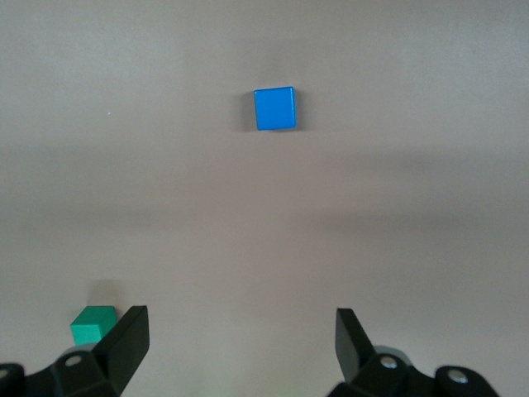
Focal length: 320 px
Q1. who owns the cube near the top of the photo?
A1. the photo can't show who owns it.

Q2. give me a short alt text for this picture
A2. two cubes on a pale surface below a robot gripper

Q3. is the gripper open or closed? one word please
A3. open

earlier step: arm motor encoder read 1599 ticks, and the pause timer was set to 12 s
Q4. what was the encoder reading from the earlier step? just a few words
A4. 1599 ticks

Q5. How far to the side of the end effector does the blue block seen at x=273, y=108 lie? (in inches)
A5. 0.8 inches right

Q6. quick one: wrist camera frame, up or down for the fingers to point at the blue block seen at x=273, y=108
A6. up

